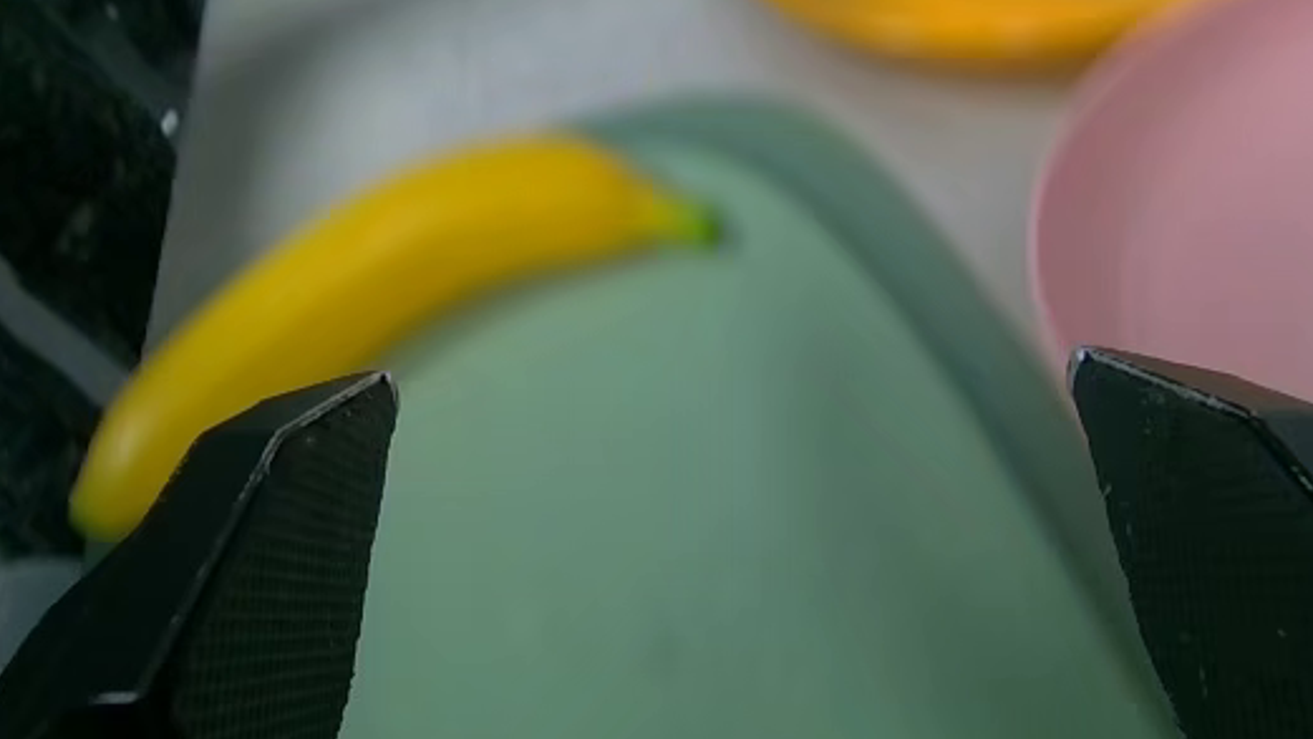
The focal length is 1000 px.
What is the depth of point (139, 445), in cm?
21.9
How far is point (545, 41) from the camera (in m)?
0.343
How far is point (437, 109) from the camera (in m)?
0.335
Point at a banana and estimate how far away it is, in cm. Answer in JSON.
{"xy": [482, 220], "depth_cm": 23.8}
